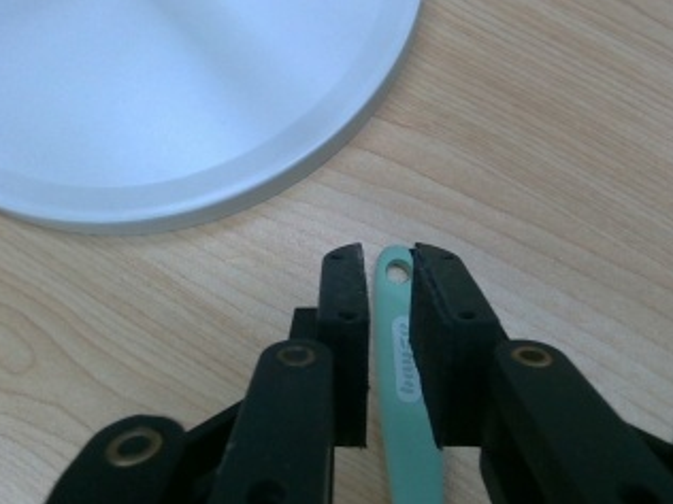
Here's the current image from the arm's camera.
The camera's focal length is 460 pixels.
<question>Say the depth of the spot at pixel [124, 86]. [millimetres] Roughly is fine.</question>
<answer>Roughly 159mm.</answer>
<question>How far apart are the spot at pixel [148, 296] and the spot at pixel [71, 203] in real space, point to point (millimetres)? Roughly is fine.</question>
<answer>It comes to 39mm.</answer>
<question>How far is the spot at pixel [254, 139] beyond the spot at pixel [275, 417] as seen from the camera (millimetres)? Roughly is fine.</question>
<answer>I'd say 94mm.</answer>
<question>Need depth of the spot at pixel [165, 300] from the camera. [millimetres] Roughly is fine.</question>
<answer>Estimated at 150mm.</answer>
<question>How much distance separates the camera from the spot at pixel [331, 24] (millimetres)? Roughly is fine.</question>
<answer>The depth is 160mm.</answer>
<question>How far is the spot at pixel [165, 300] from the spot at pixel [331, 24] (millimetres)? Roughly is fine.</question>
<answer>roughly 109mm</answer>
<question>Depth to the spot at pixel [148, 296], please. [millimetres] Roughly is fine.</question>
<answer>Estimated at 150mm.</answer>
